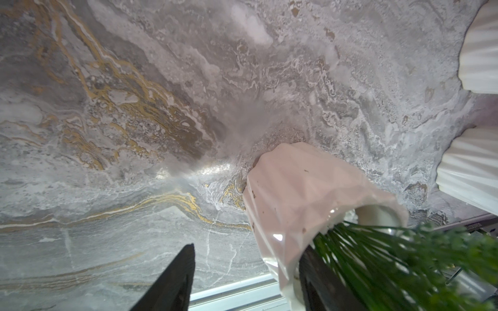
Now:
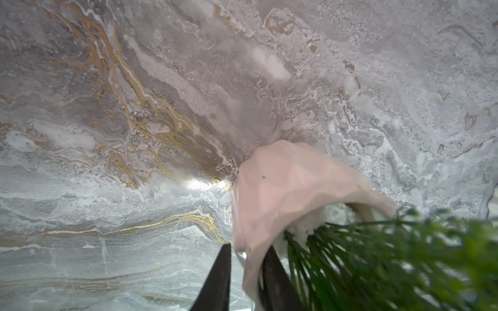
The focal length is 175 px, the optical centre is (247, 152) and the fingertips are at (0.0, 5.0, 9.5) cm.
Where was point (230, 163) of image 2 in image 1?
[210, 137]
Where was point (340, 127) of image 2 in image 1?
[320, 98]
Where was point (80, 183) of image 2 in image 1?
[26, 166]
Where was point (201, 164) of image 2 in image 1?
[179, 139]
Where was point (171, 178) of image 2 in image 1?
[144, 156]
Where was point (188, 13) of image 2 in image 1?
out of view
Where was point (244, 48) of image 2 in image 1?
[221, 4]
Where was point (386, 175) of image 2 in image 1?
[359, 145]
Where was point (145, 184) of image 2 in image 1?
[113, 163]
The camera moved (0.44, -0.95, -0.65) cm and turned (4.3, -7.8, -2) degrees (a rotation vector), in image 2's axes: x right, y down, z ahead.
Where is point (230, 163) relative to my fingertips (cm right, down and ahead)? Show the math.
Match in image 1: (210, 137)
Lens distortion: small, but non-square pixels can throw off triangulation
Estimated depth ≈ 14.5 cm
Right of the camera = (x − centre x) × depth ÷ focal length = (230 − 247) × 14.5 ÷ 175 = -1.4 cm
Down from the camera = (y − centre y) × depth ÷ focal length = (163 − 152) × 14.5 ÷ 175 = 0.9 cm
Offset = (right, down, depth) − fingertips = (-1.4, 0.9, 14.5) − (0.0, 5.0, 9.5) = (-1.4, -4.1, 5.0) cm
If I closed now, would that point be between the fingertips? no
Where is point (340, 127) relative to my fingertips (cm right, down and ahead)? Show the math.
Match in image 1: (320, 98)
Lens distortion: small, but non-square pixels can throw off triangulation
Estimated depth ≈ 15.0 cm
Right of the camera = (x − centre x) × depth ÷ focal length = (340 − 247) × 15.0 ÷ 175 = 8.0 cm
Down from the camera = (y − centre y) × depth ÷ focal length = (127 − 152) × 15.0 ÷ 175 = -2.1 cm
Offset = (right, down, depth) − fingertips = (8.0, -2.1, 15.0) − (0.0, 5.0, 9.5) = (8.0, -7.1, 5.5) cm
If I closed now, would that point be between the fingertips? no
